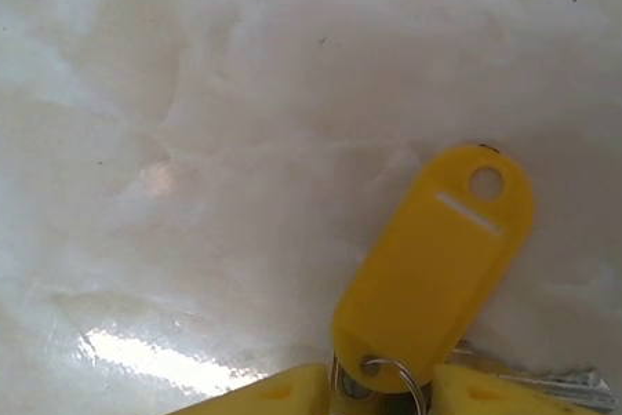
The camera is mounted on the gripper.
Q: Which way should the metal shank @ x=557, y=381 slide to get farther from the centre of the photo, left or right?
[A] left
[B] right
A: B
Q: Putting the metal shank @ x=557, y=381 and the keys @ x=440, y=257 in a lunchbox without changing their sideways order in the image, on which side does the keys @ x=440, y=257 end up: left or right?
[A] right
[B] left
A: B
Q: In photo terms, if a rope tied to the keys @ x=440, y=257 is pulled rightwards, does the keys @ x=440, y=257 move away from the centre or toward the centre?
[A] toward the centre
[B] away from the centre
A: B
